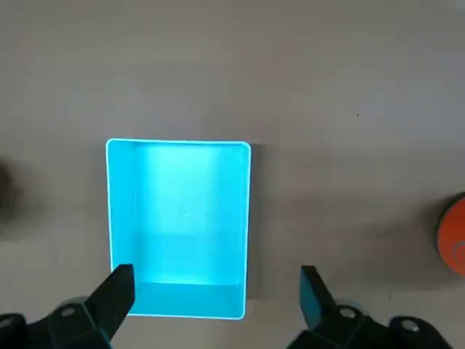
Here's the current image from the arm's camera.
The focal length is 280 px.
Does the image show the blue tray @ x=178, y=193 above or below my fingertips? above
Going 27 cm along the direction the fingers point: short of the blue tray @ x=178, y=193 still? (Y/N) Y
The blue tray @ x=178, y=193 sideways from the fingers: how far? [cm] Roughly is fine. 11 cm left
